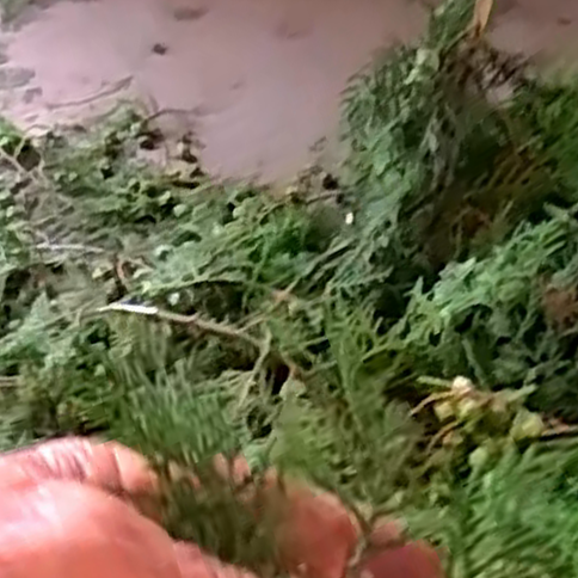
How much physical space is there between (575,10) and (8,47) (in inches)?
26.11

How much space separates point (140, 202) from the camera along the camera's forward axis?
87.2cm

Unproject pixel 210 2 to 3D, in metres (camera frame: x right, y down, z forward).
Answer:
(-0.096, -0.354, 1.114)

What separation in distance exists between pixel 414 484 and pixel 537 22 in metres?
0.706

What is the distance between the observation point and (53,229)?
2.771 ft

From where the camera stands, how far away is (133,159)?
0.928 metres

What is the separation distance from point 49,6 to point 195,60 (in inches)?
8.47

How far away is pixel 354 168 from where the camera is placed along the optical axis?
90.0 cm

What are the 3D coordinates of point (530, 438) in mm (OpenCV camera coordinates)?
(122, 75, 511)

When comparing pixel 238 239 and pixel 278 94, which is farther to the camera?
pixel 278 94

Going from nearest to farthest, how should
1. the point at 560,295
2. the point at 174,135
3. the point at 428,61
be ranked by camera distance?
the point at 560,295 < the point at 428,61 < the point at 174,135

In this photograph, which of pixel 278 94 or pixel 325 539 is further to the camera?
pixel 278 94

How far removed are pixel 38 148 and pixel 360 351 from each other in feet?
1.661

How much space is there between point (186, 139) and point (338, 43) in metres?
0.209

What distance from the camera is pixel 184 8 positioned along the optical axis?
1.103 metres

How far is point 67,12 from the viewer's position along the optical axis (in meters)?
1.093

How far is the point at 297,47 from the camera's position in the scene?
1013 millimetres

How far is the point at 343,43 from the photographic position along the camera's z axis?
1.017 meters

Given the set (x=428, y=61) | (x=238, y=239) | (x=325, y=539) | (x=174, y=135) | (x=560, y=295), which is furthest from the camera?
(x=174, y=135)

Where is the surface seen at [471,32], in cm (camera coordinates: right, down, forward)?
(10.6, -15.2, 55.3)

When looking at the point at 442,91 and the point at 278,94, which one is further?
the point at 278,94

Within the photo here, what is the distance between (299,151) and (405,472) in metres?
0.459

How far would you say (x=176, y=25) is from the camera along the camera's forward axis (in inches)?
42.83
